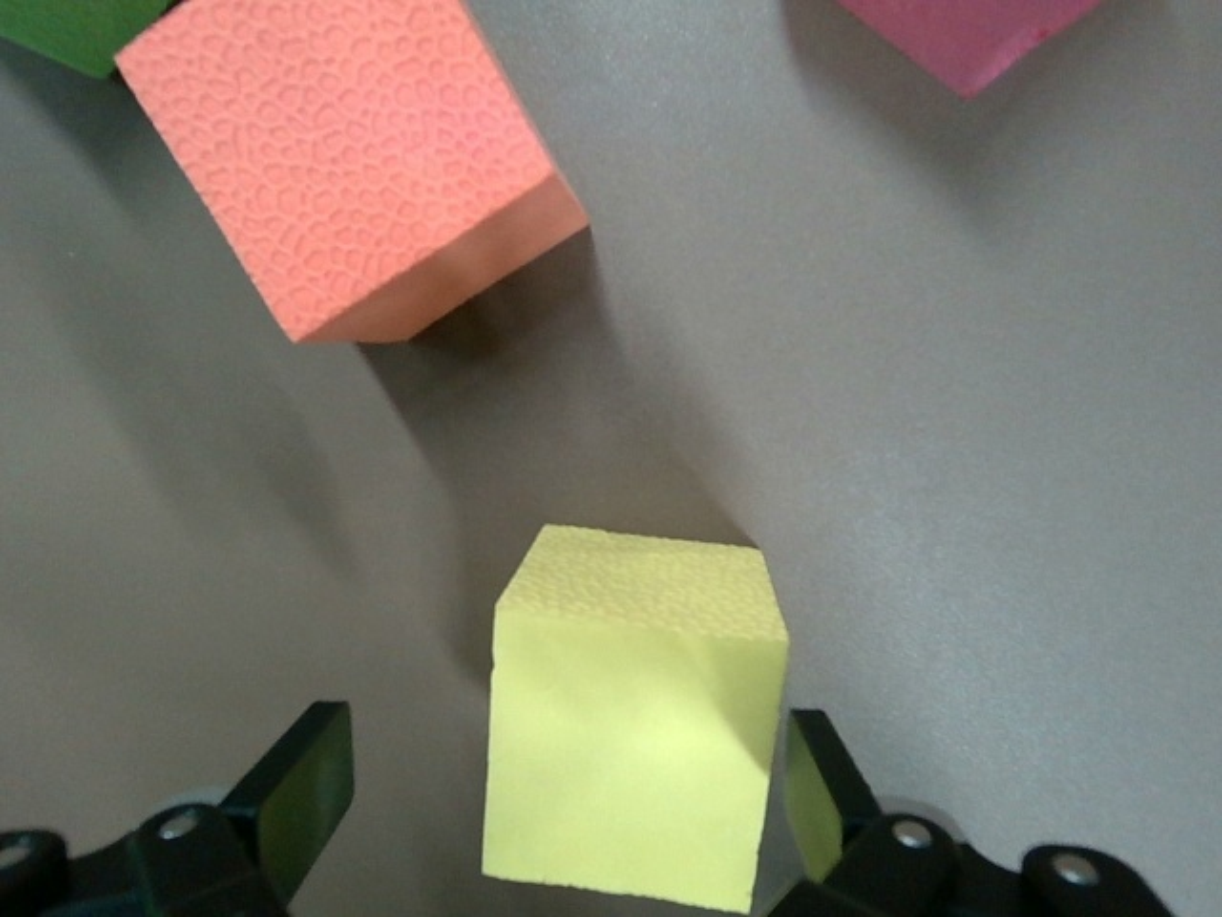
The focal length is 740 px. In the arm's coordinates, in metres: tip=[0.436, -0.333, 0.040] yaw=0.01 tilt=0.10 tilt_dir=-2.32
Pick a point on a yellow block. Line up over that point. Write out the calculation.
Yellow block: pixel (640, 726)
Where the gripper would land: (570, 746)
Error right in the image ≈ 0.016 m
Error up in the image ≈ 0.012 m
Image right, in the arm's axes = (cos(yaw), sin(yaw)) = (cos(0.01), sin(0.01)) = (1.000, 0.010)
Image up, in the arm's axes = (-sin(yaw), cos(yaw)) = (-0.010, 1.000)
Move = error right * image right + error up * image up = 0.016 * (1.000, 0.010) + 0.012 * (-0.010, 1.000) = (0.016, 0.012) m
New position = tip + move = (0.436, -0.333) + (0.016, 0.012) = (0.452, -0.321) m
Length of the move = sqrt(0.016^2 + 0.012^2) = 0.02000 m
Lined up to begin with (within 0.02 m)? 0.02000 >= 0.02, so no
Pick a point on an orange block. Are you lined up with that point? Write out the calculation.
Orange block: pixel (354, 153)
Where the gripper would land: (570, 746)
Error right in the image ≈ -0.032 m
Error up in the image ≈ 0.122 m
Image right, in the arm's axes = (cos(yaw), sin(yaw)) = (cos(0.01), sin(0.01)) = (1.000, 0.010)
Image up, in the arm's axes = (-sin(yaw), cos(yaw)) = (-0.010, 1.000)
Move = error right * image right + error up * image up = -0.032 * (1.000, 0.010) + 0.122 * (-0.010, 1.000) = (-0.033, 0.122) m
New position = tip + move = (0.436, -0.333) + (-0.033, 0.122) = (0.403, -0.211) m
Length of the move = sqrt((-0.033)^2 + 0.122^2) = 0.126 m
Lined up (within 0.02 m)? 0.126 >= 0.02, so no
